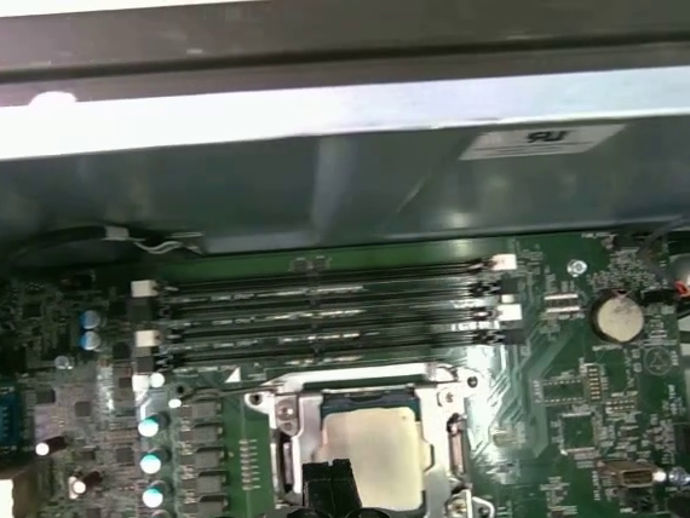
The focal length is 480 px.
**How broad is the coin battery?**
Around 0.9 in.

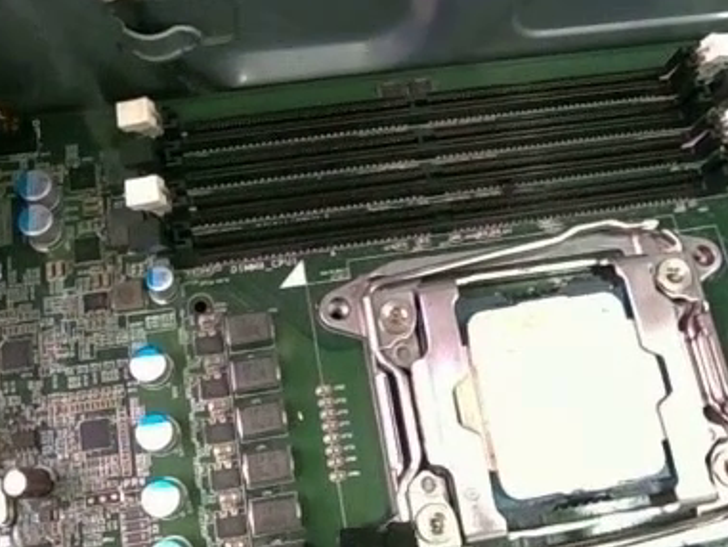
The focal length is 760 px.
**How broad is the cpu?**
Around 1.7 in.

